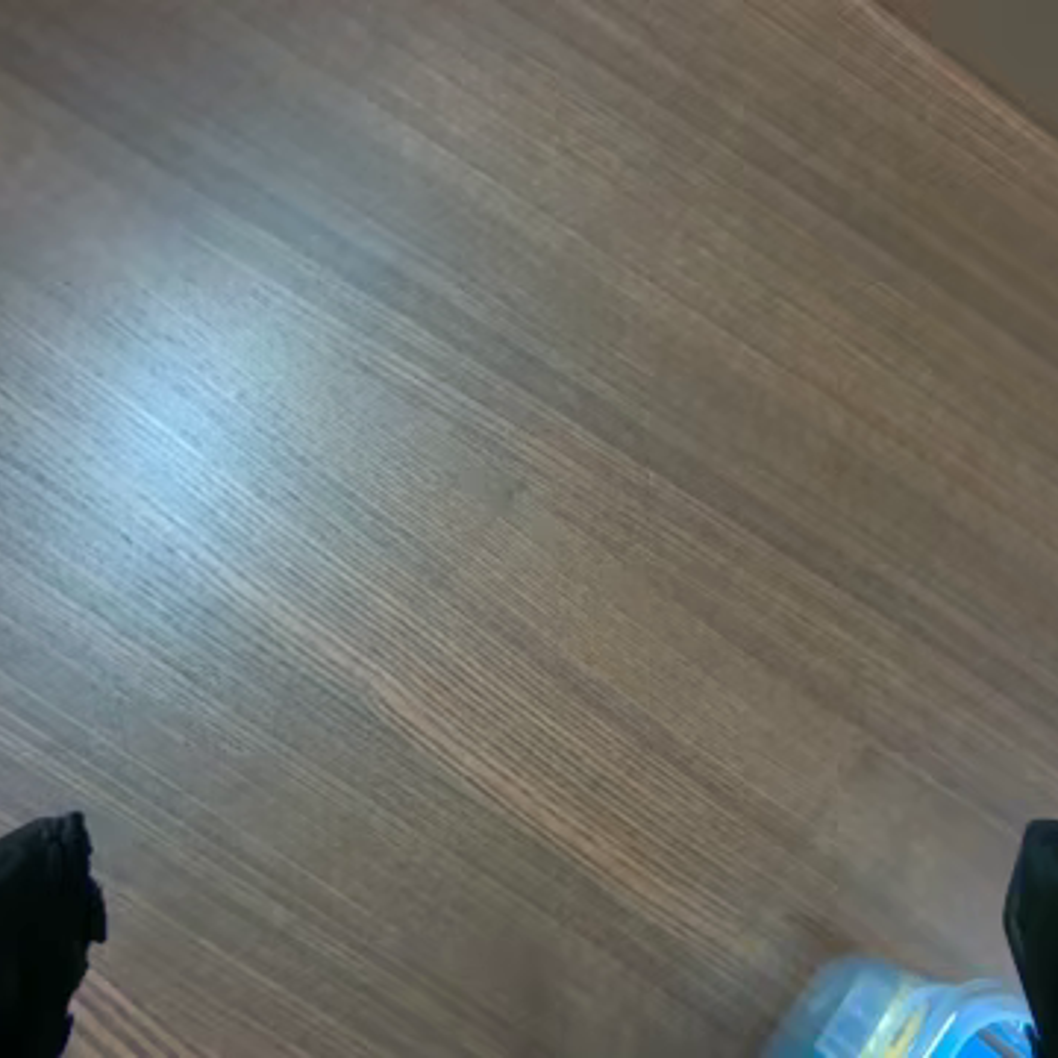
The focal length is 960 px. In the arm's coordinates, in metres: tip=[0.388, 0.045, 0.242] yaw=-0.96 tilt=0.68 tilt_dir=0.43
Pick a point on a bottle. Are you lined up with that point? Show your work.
Bottle: at (871, 1012)
Where the gripper would land if it went straight down: (453, 775)
Offset right in the picture: about 0.151 m
Offset up in the picture: about -0.081 m
Picture right, in the arm's axes = (cos(yaw), sin(yaw)) = (cos(-0.96), sin(-0.96)) = (0.574, -0.819)
Picture up, in the arm's axes = (-sin(yaw), cos(yaw)) = (0.819, 0.574)
Move = offset right * picture right + offset up * picture up = 0.151 * (0.574, -0.819) + (-0.081) * (0.819, 0.574) = (0.020, -0.170) m
Goal = tip + move = (0.388, 0.045) + (0.020, -0.170) = (0.408, -0.125) m
Length of the move = sqrt(0.020^2 + (-0.170)^2) = 0.171 m
Lined up (within 0.02 m)? 0.171 >= 0.02, so no
